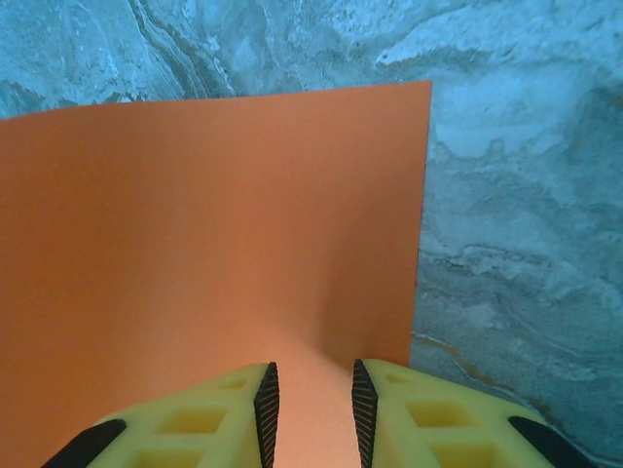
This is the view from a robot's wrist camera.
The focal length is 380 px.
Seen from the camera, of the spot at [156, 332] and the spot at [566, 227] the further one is the spot at [156, 332].
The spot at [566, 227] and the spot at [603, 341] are 2.0 cm apart.
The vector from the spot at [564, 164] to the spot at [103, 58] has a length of 16.5 cm.
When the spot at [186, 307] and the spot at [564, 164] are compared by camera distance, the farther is the spot at [186, 307].
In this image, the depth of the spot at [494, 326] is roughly 7.3 cm.
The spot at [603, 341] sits 6.3 cm from the camera.
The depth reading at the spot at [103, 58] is 15.1 cm.
